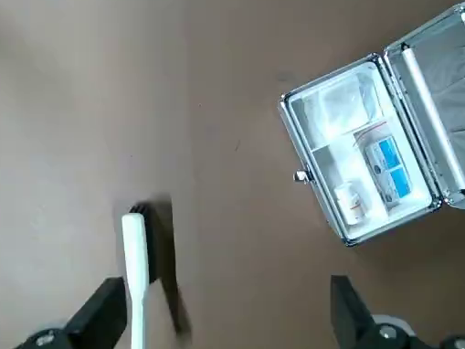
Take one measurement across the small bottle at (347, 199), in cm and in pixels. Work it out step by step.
True size: about 6.1 cm
Endpoints: (341, 185), (359, 222)
Size in pixels = sqrt((359 - 341)^2 + (222 - 185)^2) = 41 px
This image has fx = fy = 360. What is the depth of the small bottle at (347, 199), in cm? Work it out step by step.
Distance from the camera = focal length * true size / size in pixels = 360 * 6.1 / 41 = 53.6 cm
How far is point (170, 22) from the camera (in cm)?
62.9
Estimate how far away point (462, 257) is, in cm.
64.2
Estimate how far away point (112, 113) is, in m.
0.641
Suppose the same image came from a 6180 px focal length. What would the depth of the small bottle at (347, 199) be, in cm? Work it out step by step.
Distance from the camera = focal length * true size / size in pixels = 6180 * 6.1 / 41 = 919.5 cm
